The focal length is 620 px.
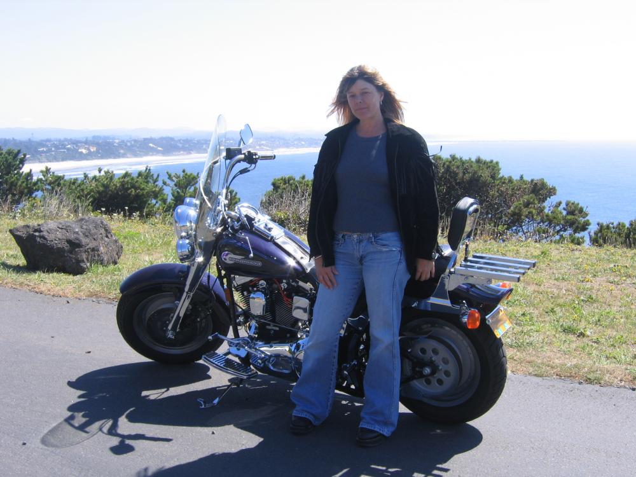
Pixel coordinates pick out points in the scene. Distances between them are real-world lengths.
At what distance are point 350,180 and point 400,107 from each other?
0.52 metres

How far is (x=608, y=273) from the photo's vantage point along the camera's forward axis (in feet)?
23.5

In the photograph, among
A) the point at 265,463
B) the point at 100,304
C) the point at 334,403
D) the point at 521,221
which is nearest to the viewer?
the point at 265,463

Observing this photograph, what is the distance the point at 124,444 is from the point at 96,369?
3.86 ft

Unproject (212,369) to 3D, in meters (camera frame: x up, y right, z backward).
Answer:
(-0.95, -0.76, -4.45)

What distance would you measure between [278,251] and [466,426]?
151 centimetres

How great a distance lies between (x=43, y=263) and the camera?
23.4 ft

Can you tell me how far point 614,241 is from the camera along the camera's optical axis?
38.9 ft

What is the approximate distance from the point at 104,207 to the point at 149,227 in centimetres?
714

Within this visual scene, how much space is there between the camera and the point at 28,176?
18.5 metres

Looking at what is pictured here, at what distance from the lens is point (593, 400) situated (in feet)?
12.6

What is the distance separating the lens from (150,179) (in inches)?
786

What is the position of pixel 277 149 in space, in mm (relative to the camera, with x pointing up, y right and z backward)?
(657, -299, -4570)

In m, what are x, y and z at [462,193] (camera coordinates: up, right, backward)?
(1.52, 4.80, -20.58)

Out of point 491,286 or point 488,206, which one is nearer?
point 491,286

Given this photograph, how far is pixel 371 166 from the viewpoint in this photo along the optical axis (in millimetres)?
3279

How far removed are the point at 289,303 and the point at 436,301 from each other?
924mm

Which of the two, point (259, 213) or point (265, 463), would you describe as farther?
point (259, 213)

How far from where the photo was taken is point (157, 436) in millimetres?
3479

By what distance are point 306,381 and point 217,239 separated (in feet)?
3.51

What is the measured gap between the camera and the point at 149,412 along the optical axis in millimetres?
3783

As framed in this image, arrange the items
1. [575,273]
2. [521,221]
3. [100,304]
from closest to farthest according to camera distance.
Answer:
1. [100,304]
2. [575,273]
3. [521,221]

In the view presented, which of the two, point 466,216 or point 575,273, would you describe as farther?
point 575,273
